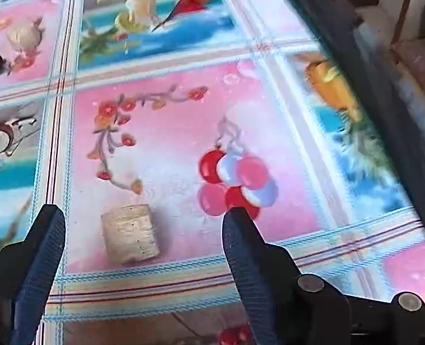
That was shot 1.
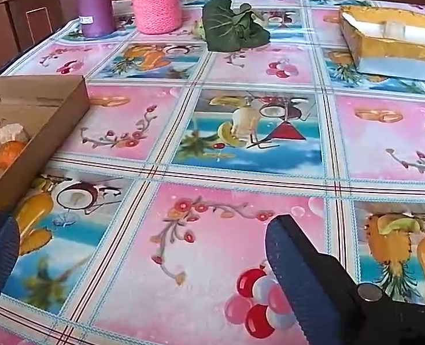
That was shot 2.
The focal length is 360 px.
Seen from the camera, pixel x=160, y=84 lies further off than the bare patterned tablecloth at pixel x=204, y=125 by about 6cm.
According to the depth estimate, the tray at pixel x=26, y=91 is 36cm from the camera.
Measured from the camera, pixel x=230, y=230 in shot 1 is 11cm away.
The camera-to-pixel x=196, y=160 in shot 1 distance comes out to 19cm.
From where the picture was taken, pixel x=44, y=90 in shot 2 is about 36cm away.
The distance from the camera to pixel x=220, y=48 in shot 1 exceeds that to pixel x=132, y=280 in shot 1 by 9cm.
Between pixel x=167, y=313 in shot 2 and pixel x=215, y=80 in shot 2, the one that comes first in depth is pixel x=167, y=313 in shot 2.
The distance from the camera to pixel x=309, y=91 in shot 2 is 37cm.
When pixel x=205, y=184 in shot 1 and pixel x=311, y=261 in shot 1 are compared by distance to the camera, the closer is pixel x=311, y=261 in shot 1.
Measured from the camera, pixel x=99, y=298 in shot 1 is 15cm away.
